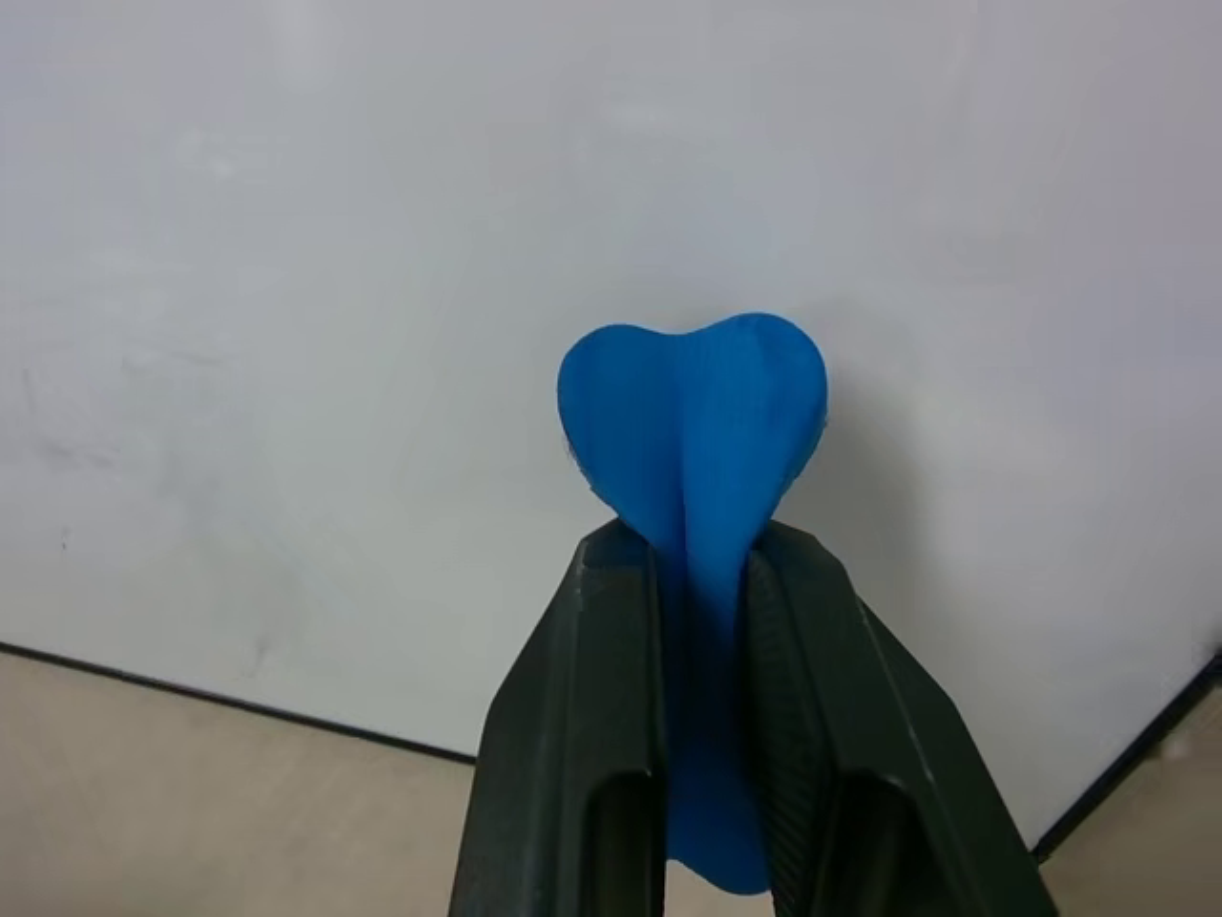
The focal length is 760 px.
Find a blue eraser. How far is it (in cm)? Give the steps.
Position in the image: (699, 430)
Edges: (693, 331), (693, 868)
Apparent span = 868 - 331 = 537 px
Real span ≈ 6.3 cm
Distance = focal length · real span / apparent span = 760 · 6.3 / 537 = 8.9 cm
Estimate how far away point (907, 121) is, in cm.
9.6
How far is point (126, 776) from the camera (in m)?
0.200
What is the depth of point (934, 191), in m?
0.100
